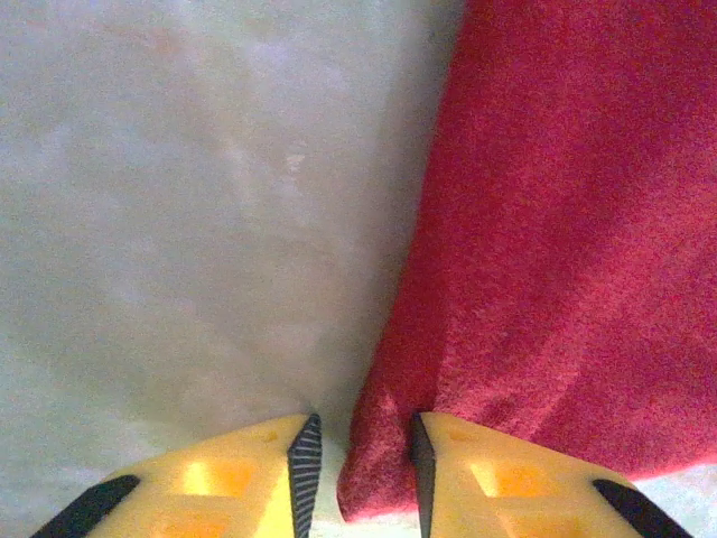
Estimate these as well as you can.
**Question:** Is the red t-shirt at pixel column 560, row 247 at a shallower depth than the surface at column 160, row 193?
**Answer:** No.

